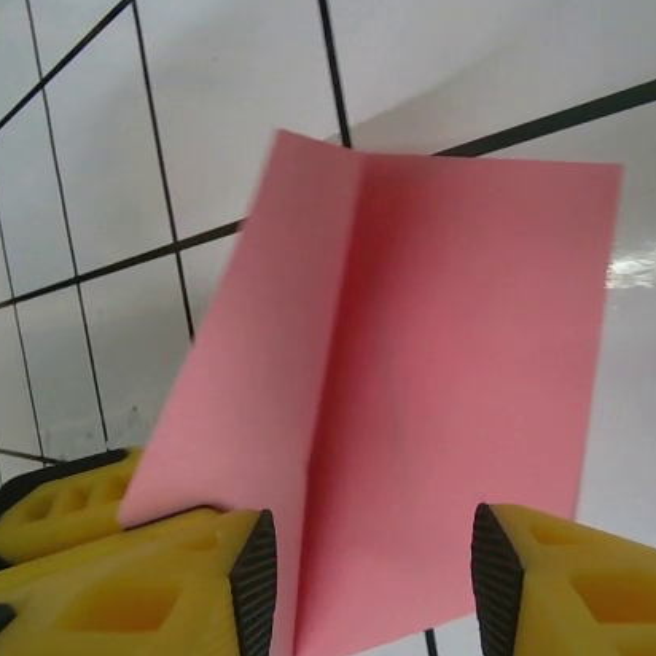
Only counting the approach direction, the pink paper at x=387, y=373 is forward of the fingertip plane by 8.4 centimetres.
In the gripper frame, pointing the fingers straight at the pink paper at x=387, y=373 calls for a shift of 0.5 centimetres to the right and 2.4 centimetres down.
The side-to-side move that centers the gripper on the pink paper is 0.5 centimetres to the right.
